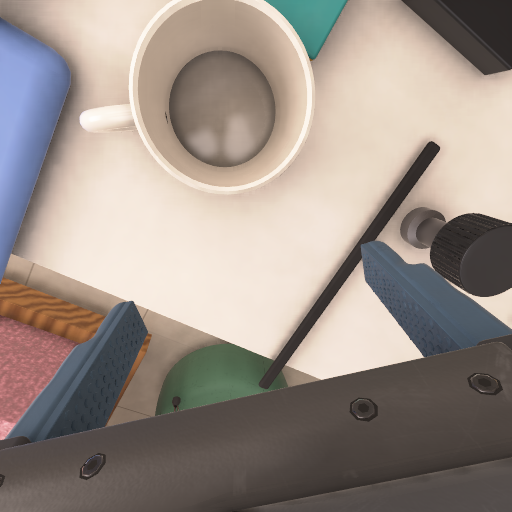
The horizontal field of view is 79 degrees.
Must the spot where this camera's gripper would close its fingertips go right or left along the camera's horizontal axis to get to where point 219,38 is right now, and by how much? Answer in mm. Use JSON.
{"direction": "left", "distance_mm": 19}

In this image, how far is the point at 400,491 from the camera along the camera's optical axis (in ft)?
0.14

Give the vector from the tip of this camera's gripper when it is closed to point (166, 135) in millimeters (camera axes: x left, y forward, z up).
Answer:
(53, 45, 93)

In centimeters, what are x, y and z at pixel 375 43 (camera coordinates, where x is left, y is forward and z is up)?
(-8.8, 22.9, 15.6)

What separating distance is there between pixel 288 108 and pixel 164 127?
80 millimetres

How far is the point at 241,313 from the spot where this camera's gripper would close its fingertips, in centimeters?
15.5

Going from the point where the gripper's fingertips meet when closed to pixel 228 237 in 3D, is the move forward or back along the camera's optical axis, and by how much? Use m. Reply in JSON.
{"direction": "forward", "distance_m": 0.120}

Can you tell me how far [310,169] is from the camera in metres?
0.26

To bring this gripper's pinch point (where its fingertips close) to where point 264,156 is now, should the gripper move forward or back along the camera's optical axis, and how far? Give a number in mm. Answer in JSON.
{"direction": "forward", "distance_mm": 63}

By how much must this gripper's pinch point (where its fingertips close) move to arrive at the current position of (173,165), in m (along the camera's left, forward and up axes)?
(0.040, 0.011, 0.064)

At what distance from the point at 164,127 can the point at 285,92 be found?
0.262 feet

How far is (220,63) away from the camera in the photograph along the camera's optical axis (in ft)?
0.72

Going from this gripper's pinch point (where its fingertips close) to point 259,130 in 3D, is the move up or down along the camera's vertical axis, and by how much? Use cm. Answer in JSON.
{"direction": "up", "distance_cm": 11.2}

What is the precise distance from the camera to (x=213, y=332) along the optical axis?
0.31 m

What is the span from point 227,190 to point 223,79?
4.19 inches

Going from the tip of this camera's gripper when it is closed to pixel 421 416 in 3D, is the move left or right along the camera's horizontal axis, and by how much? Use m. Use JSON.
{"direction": "right", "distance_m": 0.030}

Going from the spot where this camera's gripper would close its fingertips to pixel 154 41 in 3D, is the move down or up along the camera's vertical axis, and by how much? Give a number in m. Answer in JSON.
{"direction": "up", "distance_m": 0.117}

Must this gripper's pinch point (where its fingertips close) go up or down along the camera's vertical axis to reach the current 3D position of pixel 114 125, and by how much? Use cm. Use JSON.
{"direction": "up", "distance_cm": 8.4}

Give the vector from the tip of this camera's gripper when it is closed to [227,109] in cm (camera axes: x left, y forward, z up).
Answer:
(1.8, 7.7, 12.4)

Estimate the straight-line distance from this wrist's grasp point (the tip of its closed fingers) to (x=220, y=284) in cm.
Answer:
13.9
